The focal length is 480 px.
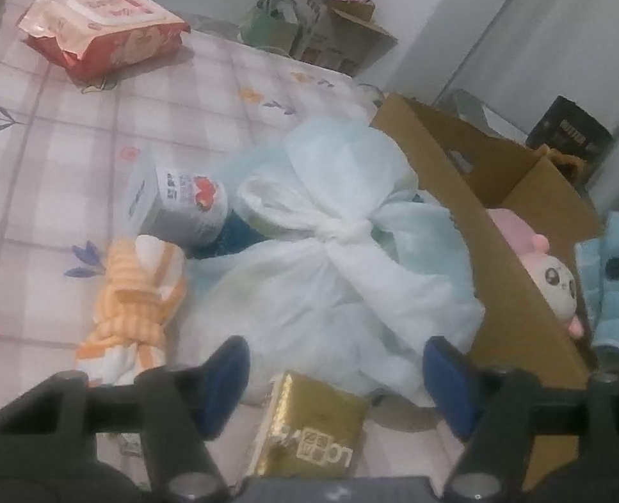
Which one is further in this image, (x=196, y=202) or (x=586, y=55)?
(x=586, y=55)

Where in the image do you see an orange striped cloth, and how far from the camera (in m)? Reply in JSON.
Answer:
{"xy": [134, 311], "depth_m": 0.245}

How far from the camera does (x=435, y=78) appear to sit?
184.4 centimetres

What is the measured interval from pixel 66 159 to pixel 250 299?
0.673 ft

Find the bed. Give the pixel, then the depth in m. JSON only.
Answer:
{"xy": [31, 157], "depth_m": 0.325}

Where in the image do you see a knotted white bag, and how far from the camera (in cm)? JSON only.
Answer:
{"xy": [337, 260], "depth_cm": 27.6}

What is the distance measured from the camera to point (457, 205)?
0.363 meters

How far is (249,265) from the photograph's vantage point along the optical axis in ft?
0.921

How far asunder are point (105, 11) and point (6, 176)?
0.798 ft

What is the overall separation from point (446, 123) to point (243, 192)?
0.286 m

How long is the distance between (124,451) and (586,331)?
1.513ft

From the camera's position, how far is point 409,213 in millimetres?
311

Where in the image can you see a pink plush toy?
[548, 276]

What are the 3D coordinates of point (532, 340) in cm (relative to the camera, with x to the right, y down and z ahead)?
(14.9, 6.1, 29.4)

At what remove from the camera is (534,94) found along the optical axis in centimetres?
158.2

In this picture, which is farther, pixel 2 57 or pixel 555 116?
pixel 555 116

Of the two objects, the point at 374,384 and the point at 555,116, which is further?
the point at 555,116

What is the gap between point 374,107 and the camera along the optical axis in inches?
28.85

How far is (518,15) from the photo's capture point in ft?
5.304

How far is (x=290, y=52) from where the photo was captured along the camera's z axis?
5.990 feet

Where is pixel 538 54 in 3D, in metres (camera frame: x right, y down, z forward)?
(0.860, -0.748, 1.557)
